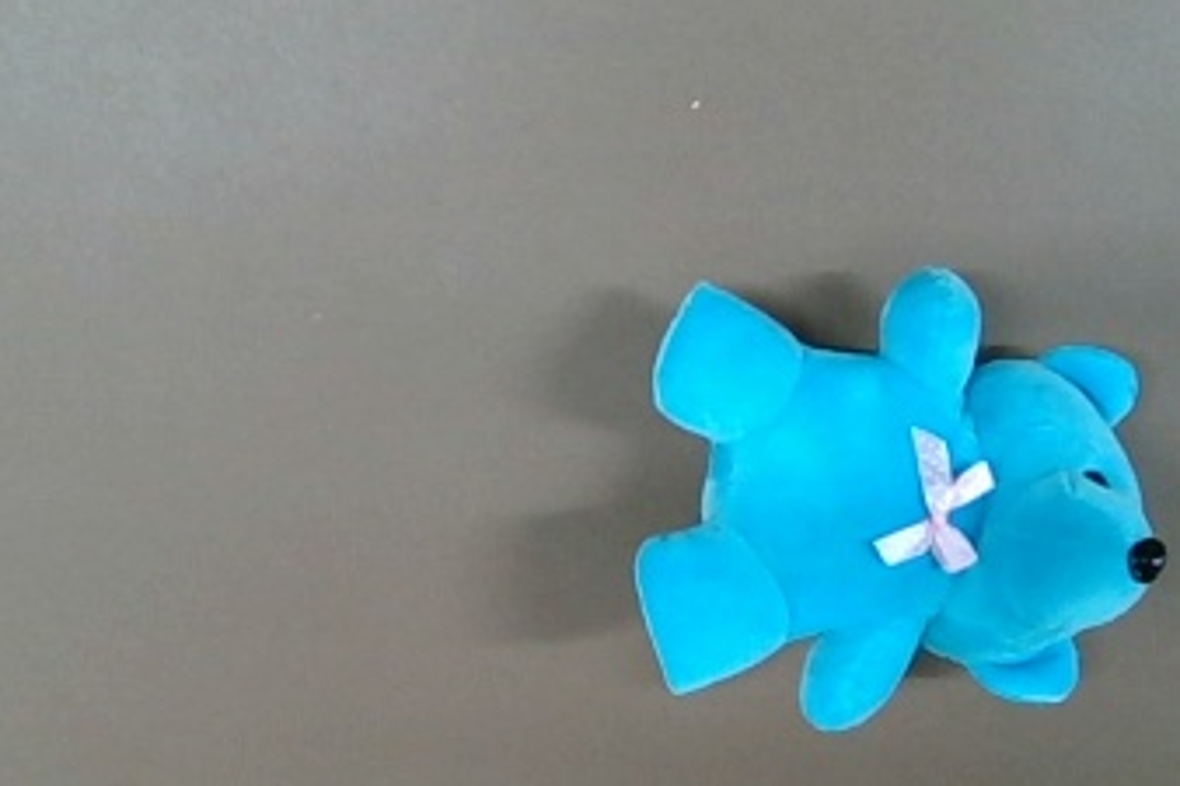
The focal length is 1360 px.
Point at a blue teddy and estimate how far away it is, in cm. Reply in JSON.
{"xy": [905, 497], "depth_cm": 48.8}
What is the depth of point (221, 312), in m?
0.548
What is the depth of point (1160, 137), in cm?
51.3
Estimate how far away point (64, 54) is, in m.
0.531
